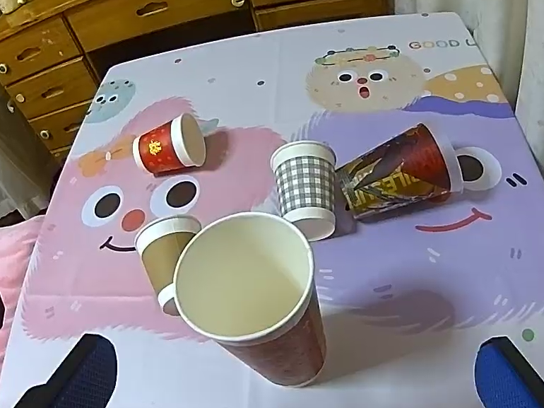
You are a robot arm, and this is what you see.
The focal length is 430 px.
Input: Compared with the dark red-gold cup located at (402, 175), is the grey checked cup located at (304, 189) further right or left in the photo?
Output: left
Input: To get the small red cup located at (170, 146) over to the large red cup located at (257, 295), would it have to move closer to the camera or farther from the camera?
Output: closer
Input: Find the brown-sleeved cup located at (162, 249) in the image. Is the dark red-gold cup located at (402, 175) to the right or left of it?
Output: right
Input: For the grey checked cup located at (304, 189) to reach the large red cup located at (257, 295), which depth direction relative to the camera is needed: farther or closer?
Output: closer
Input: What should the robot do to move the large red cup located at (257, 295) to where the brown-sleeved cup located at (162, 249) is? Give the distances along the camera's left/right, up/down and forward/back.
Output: 0.109 m to the left, 0.023 m up and 0.130 m forward
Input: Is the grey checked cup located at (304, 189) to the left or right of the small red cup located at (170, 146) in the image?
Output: right
